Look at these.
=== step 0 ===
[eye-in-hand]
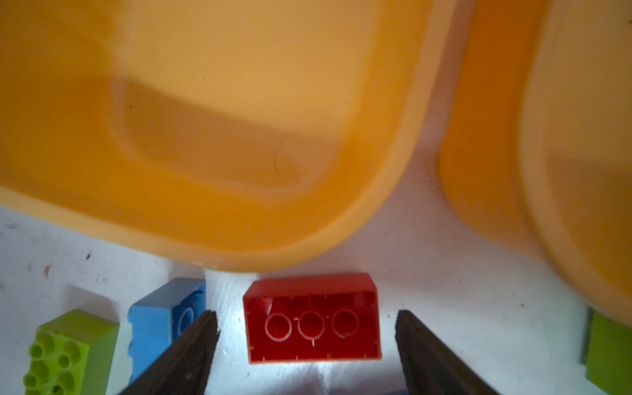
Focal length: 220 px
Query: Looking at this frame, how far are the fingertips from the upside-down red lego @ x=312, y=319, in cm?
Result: About 1.1cm.
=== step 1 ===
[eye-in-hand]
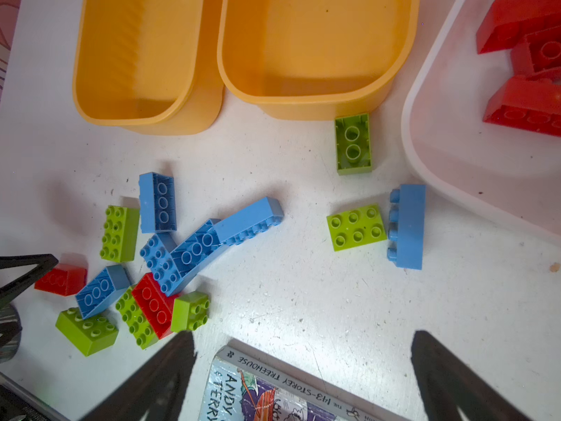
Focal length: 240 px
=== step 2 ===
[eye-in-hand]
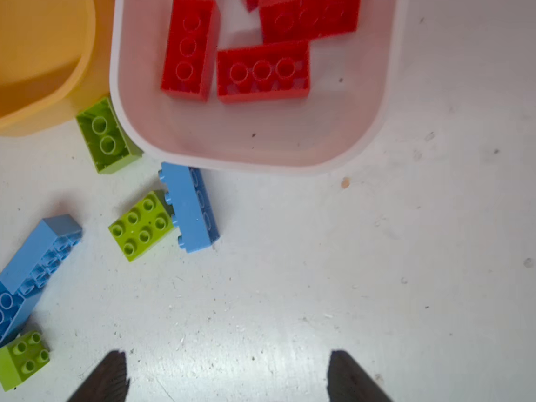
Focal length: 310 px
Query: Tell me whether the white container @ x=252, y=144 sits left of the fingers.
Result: Nope.
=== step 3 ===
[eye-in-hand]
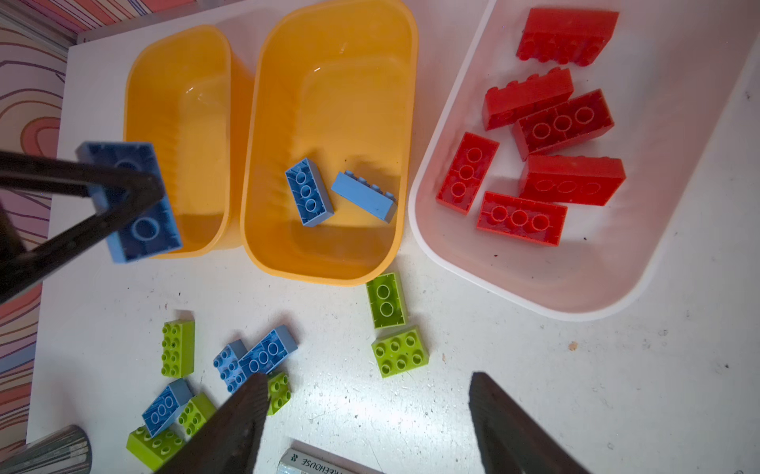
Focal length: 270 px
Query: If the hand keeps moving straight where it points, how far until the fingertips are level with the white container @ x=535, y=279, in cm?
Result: About 13.5cm.
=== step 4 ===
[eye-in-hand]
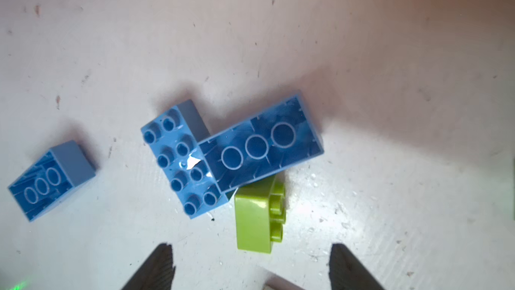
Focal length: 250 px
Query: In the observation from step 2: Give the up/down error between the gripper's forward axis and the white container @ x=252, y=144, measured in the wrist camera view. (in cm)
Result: 0.8cm up.
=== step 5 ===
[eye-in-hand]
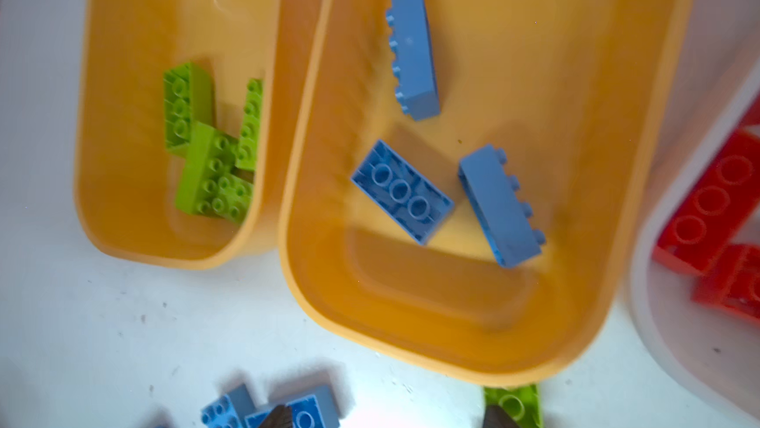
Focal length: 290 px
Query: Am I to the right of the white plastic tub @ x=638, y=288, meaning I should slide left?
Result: Nope.
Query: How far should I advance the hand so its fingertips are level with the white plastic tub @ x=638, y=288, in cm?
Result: About 3.7cm.
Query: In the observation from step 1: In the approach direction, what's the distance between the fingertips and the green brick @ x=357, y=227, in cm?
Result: About 12.1cm.
